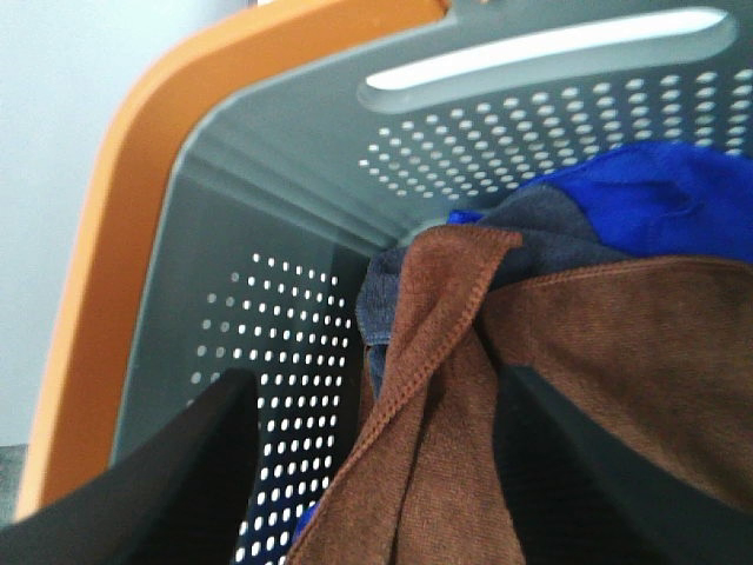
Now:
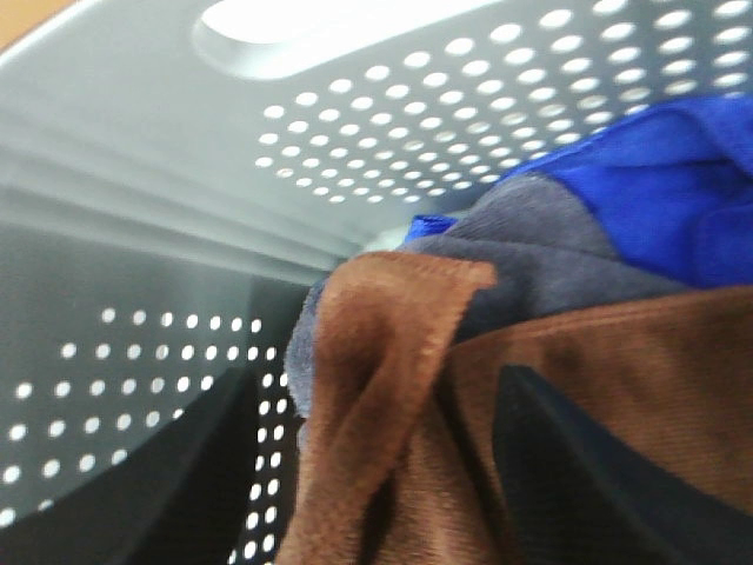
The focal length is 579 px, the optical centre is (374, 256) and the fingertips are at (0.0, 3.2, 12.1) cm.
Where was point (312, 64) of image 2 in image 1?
[419, 105]
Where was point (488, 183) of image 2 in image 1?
[511, 188]
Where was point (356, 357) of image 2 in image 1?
[428, 289]
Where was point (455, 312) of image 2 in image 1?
[498, 259]
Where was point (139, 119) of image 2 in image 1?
[301, 131]
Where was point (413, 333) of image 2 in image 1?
[471, 271]
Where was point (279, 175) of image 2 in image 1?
[370, 173]
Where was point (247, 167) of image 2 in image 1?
[352, 166]
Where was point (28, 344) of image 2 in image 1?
[217, 269]
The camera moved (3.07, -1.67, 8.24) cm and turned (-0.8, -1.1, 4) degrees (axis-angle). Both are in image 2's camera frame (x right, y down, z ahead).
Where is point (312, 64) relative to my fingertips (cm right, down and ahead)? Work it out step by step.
In image 1: (419, 105)
Lens distortion: small
Without the rotation = (419, 105) rotated by (0.8, 1.1, -4) degrees = (419, 93)
Parallax in x = 419 - 312 = 107 px
Pixels from centre = 419 - 374 = 45 px
Depth = (focal length * move right - pixels from centre * move ahead) / parallax = (579 * 3.07 - 45 * 8.24) / 107 = (1777.53 - 370.8) / 107 = 1406.73 / 107 = 13.1 cm
Right of the camera = (x - centre x) * depth / focal length = (312 - 374) * 13.1 / 579 = -1.4 cm
Down from the camera = (y - centre y) * depth / focal length = (64 - 256) * 13.1 / 579 = -4.3 cm
From the fingertips = (right, down, depth) - fingertips = (-1.4, -4.3, 13.1) - (0.0, 3.2, 12.1) = (-1.4, -7.5, 1.0) cm
Would the fingertips close on that exact spot? no
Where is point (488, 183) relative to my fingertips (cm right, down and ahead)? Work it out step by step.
In image 1: (511, 188)
Lens distortion: small
Without the rotation = (511, 188) rotated by (0.8, 1.1, -4) degrees = (518, 170)
Parallax in x = 518 - 488 = 30 px
Pixels from centre = 518 - 374 = 144 px
Depth = (focal length * move right - pixels from centre * move ahead) / parallax = (579 * 3.07 - 144 * 8.24) / 30 = (1777.53 - 1186.56) / 30 = 590.97 / 30 = 19.7 cm
Right of the camera = (x - centre x) * depth / focal length = (488 - 374) * 19.7 / 579 = 3.9 cm
Down from the camera = (y - centre y) * depth / focal length = (183 - 256) * 19.7 / 579 = -2.5 cm
From the fingertips = (right, down, depth) - fingertips = (3.9, -2.5, 19.7) - (0.0, 3.2, 12.1) = (3.9, -5.7, 7.6) cm
Would the fingertips close on that exact spot? no
